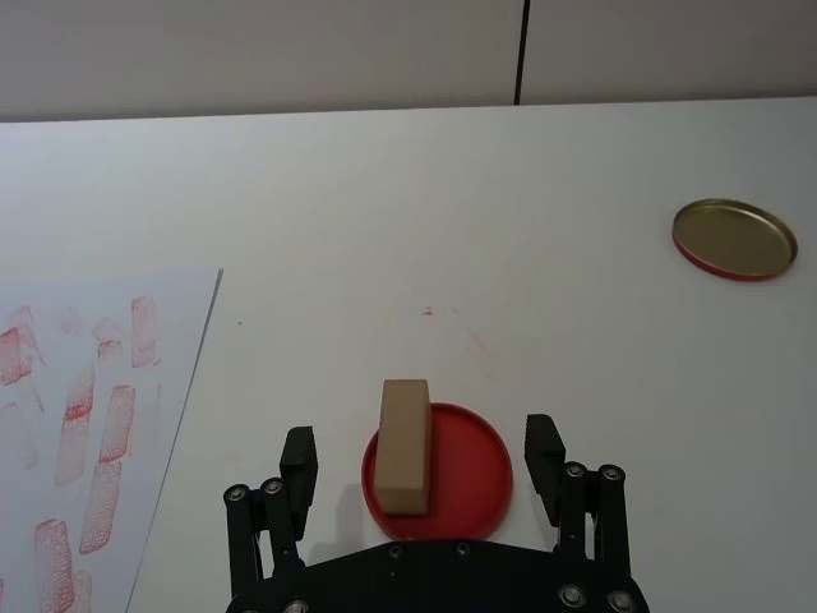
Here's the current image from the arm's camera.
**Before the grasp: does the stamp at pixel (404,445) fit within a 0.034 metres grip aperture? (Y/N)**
Y

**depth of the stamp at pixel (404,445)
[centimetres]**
18.7 centimetres

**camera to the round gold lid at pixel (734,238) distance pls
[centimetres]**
28.3 centimetres

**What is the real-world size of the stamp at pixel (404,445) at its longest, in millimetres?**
53 millimetres

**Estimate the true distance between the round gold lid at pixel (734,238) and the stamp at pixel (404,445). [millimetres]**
228 millimetres

